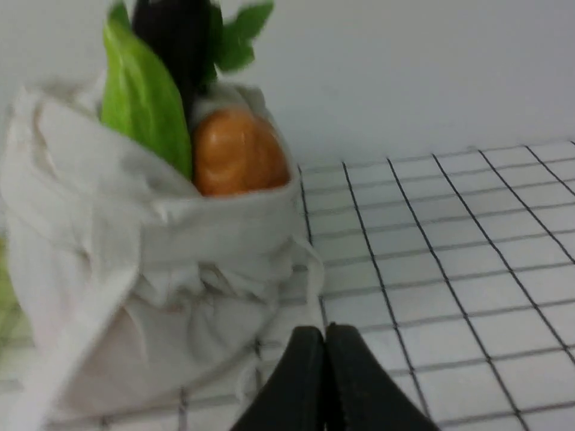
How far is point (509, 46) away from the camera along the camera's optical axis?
524 millimetres

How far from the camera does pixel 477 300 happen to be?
375 mm

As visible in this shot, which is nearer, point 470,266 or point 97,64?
point 470,266

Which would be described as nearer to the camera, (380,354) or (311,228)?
(380,354)

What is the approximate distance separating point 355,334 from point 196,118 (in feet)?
0.78

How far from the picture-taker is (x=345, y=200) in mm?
512

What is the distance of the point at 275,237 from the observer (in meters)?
0.33

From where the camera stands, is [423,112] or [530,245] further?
[423,112]

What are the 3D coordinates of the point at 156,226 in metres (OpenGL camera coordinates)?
(-0.066, -0.006, -0.277)

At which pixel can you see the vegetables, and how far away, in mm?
[146,113], 286 mm

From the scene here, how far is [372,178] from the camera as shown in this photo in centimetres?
54.1

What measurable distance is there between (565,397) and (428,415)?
76 millimetres

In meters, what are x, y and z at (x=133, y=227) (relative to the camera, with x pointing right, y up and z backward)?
(-0.077, -0.006, -0.275)

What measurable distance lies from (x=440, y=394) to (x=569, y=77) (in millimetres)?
382

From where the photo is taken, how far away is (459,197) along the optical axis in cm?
49.2

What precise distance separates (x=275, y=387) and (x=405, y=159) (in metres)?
0.50

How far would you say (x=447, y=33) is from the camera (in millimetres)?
518

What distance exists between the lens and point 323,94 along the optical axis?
55.5 centimetres
